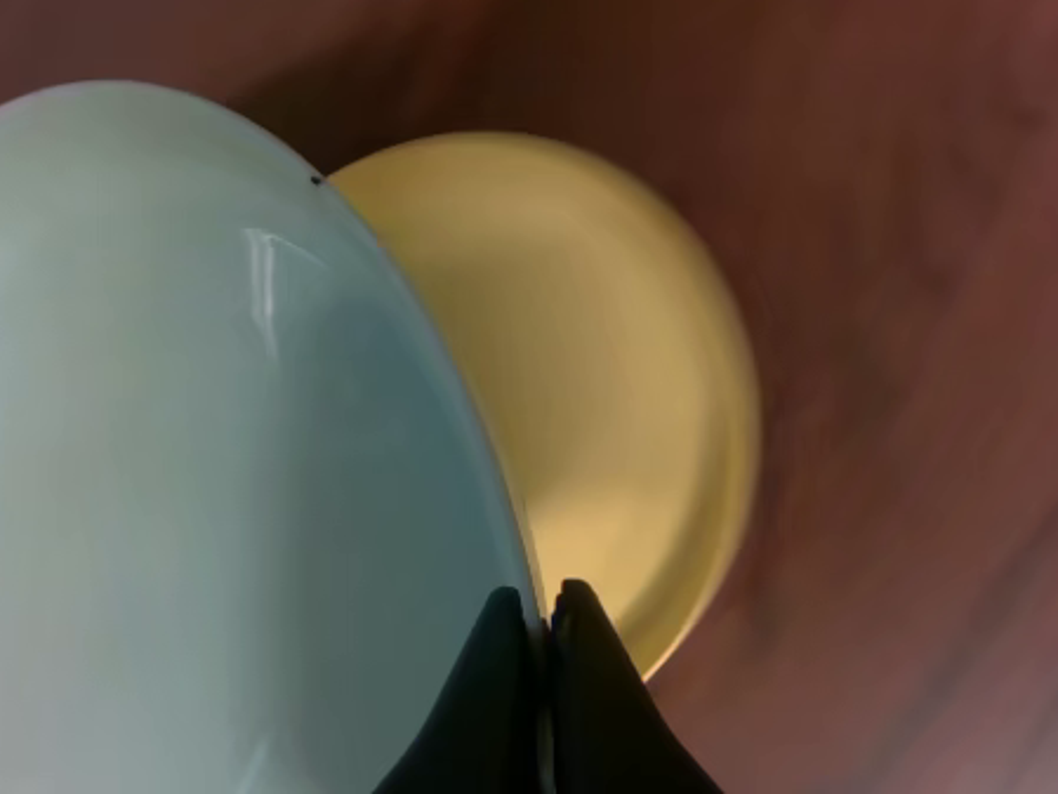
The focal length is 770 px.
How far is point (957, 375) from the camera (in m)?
0.202
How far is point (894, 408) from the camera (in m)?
0.205
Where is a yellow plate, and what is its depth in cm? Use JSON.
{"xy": [561, 274], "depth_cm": 23.2}
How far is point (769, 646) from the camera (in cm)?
20.2
